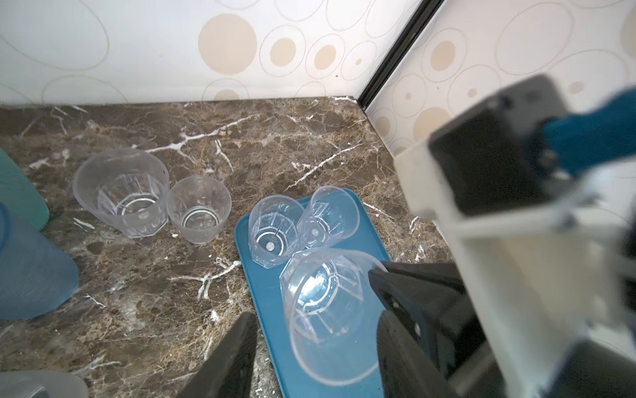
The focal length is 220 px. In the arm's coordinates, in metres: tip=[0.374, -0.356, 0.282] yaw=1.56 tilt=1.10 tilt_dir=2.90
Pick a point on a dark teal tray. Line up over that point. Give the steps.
Dark teal tray: at (266, 286)
Spot straight below the gripper: (235, 346)
Gap right in the image ~ 0.030 m
Gap up in the image ~ 0.072 m
Image right, in the arm's axes = (cos(yaw), sin(yaw)) = (cos(1.56), sin(1.56)) = (0.011, 1.000)
Image up, in the arm's axes = (-sin(yaw), cos(yaw)) = (-1.000, 0.011)
Move = gap right * image right + gap up * image up = 0.030 * (0.011, 1.000) + 0.072 * (-1.000, 0.011) = (-0.072, 0.031) m
Target = tip + move = (0.374, -0.356) + (-0.072, 0.031) = (0.302, -0.325) m
Distance to move = sqrt((-0.072)**2 + 0.031**2) = 0.078 m
Lined up to begin with (within 0.02 m)? 0.078 >= 0.02, so no
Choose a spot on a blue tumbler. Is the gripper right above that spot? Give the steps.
Blue tumbler: at (51, 266)
Spot straight below the gripper: (235, 346)
Gap right in the image ~ -0.187 m
Gap up in the image ~ 0.057 m
Image right, in the arm's axes = (cos(yaw), sin(yaw)) = (cos(1.56), sin(1.56)) = (0.011, 1.000)
Image up, in the arm's axes = (-sin(yaw), cos(yaw)) = (-1.000, 0.011)
Move = gap right * image right + gap up * image up = -0.187 * (0.011, 1.000) + 0.057 * (-1.000, 0.011) = (-0.059, -0.186) m
Target = tip + move = (0.374, -0.356) + (-0.059, -0.186) = (0.315, -0.542) m
Distance to move = sqrt((-0.059)**2 + (-0.186)**2) = 0.195 m
Lined up (within 0.02 m)? 0.195 >= 0.02, so no
